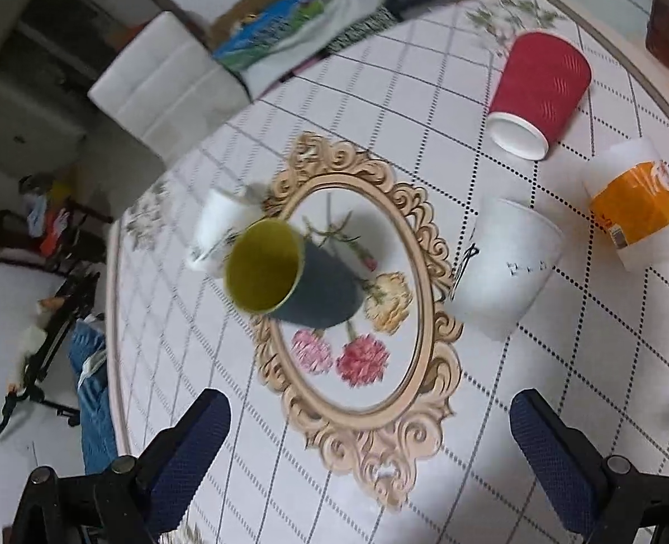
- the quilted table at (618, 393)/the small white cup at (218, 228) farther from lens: small white cup
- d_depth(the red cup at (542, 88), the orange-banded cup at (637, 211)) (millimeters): 41
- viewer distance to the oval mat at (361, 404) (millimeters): 275
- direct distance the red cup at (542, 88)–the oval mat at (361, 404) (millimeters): 298
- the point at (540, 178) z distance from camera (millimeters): 245
